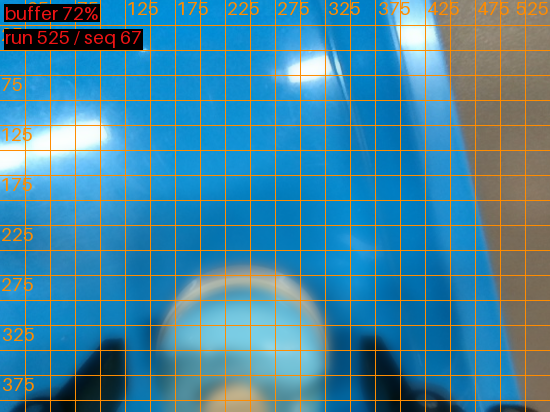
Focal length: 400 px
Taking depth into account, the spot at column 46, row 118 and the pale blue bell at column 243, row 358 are 110 millimetres apart.
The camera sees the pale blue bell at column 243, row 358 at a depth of 124 millimetres.
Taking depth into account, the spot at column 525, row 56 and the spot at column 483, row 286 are 86 millimetres apart.
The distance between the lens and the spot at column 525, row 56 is 145 millimetres.
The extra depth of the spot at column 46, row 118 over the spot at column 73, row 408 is 31 millimetres.
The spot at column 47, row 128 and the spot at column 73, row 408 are 96 millimetres apart.
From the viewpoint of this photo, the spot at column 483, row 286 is 126 millimetres away.
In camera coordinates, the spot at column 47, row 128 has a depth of 144 millimetres.
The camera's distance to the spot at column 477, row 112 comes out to 148 millimetres.
